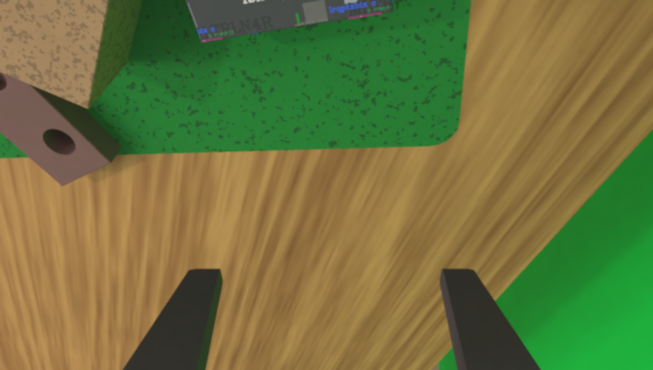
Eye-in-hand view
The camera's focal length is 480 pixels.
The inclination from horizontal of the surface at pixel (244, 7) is 0 deg.
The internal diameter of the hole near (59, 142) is 1.7 centimeters.
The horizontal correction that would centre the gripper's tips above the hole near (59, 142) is 16.6 centimeters.
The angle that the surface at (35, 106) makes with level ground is 0 deg.
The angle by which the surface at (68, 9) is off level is 0 deg.
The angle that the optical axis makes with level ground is 49 deg.
